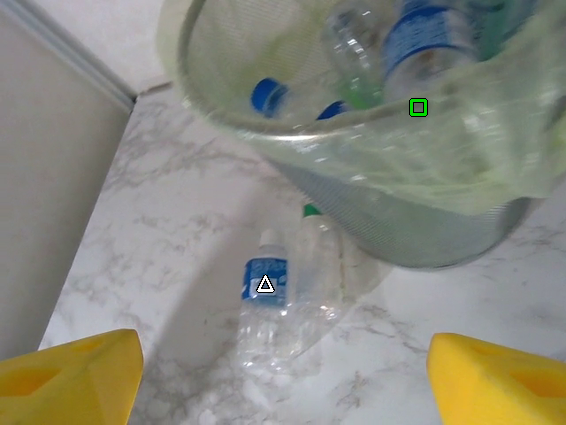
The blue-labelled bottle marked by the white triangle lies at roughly 39.0 centimeters from the camera.
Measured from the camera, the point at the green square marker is 12.8 centimeters away.
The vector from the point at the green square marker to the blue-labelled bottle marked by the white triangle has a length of 29.5 centimeters.
